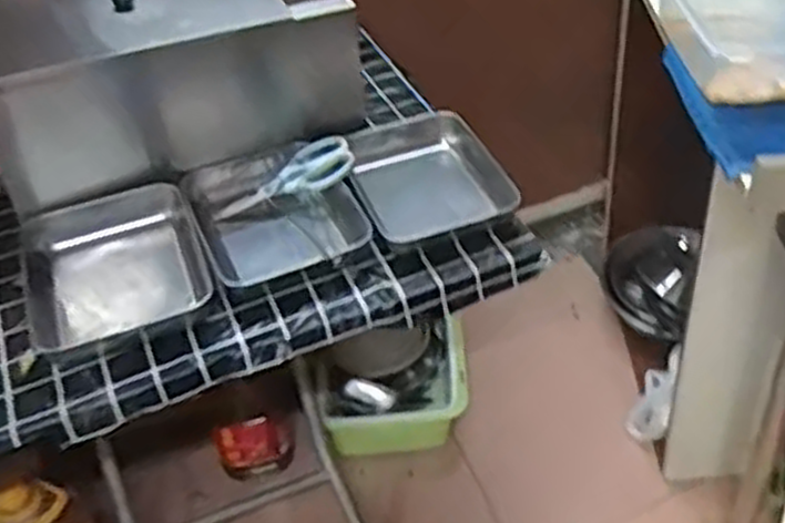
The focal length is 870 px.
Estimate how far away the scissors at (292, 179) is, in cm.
121.0
